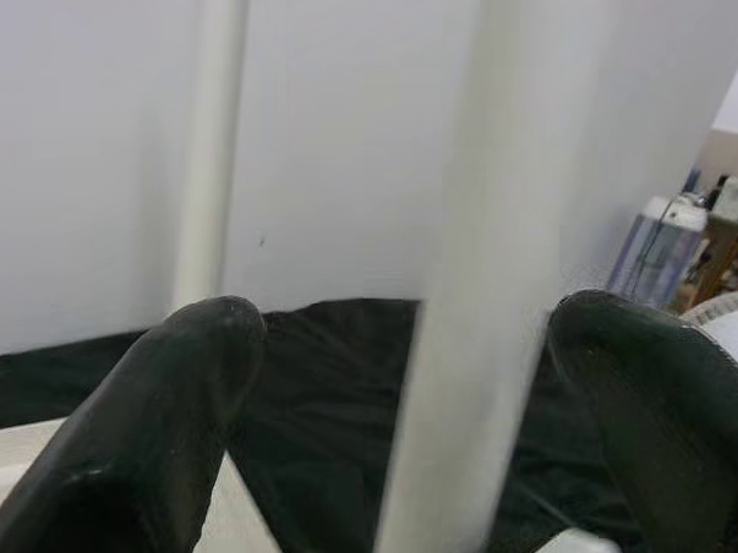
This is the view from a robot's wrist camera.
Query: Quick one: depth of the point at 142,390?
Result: 2.5 in from the camera.
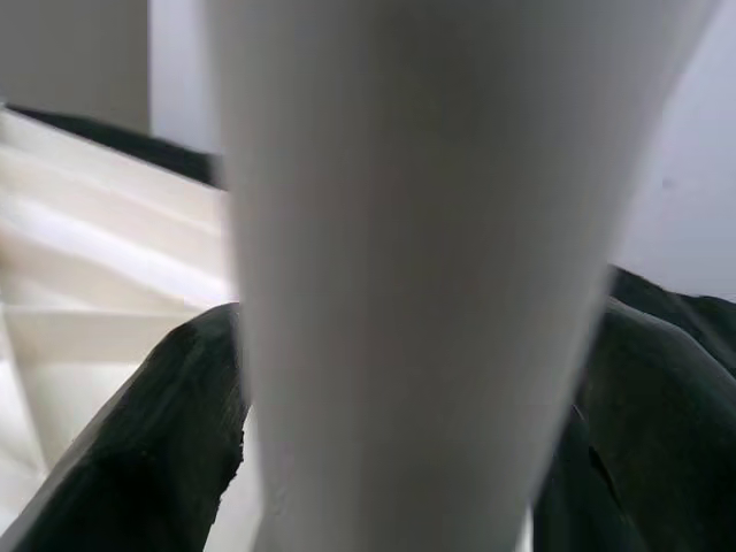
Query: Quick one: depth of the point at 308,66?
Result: 2.6 in from the camera.
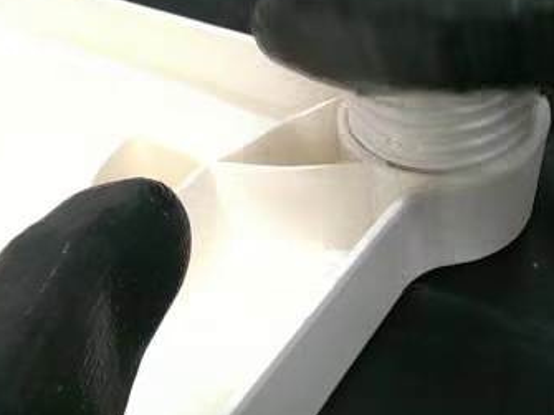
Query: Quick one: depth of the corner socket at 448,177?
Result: 6.2 in from the camera.
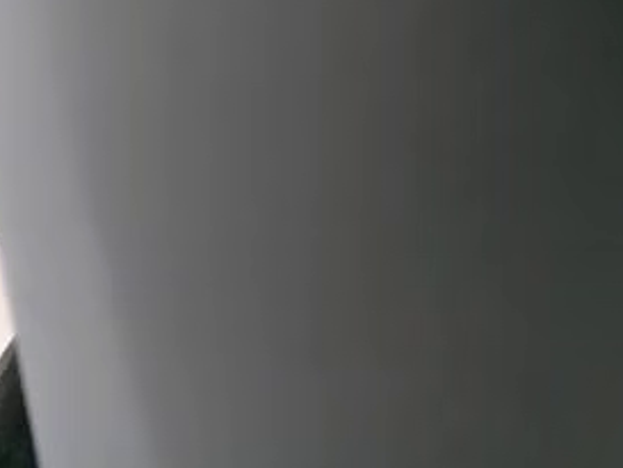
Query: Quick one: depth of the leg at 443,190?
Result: 2.0 in from the camera.
